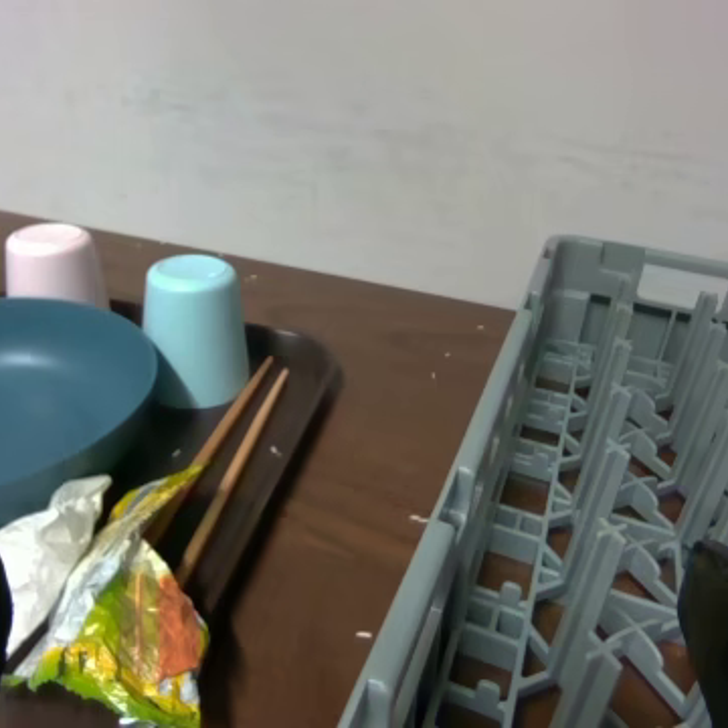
In the picture, would the white cup at <51, 251> be moved right or left to get to the light blue cup at <195, 324>?
Right.
Does pushing the gripper 670 mm ahead make its fingertips overshoot the light blue cup at <195, 324>?
Yes.
